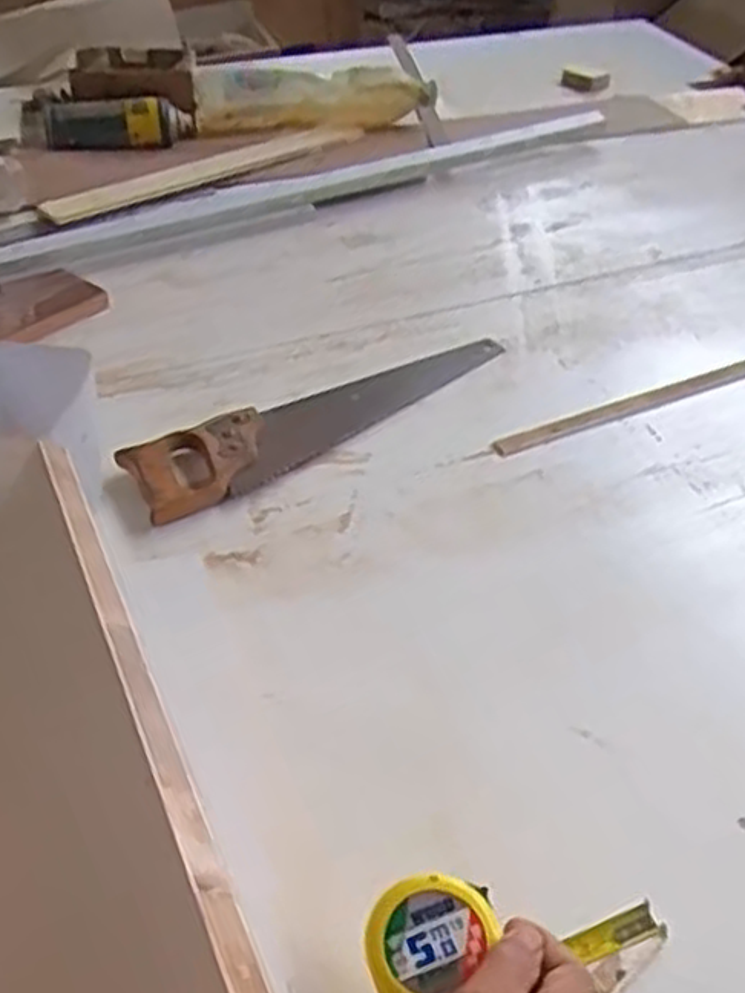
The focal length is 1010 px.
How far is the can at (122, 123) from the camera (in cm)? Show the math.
Endpoints: (39, 129), (191, 122)
Real size ~ 20.0 cm
Size in the image = sqrt((191 - 39)**2 + (129 - 122)**2) = 152 px
Distance = focal length * real size / size in the image = 1010 * 20.0 / 152 = 132.9 cm
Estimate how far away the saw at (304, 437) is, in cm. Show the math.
Endpoints: (129, 476), (503, 347)
Real size ~ 35.3 cm
Size in the image = sqrt((503 - 129)**2 + (476 - 347)**2) = 396 px
Distance = focal length * real size / size in the image = 1010 * 35.3 / 396 = 90.0 cm
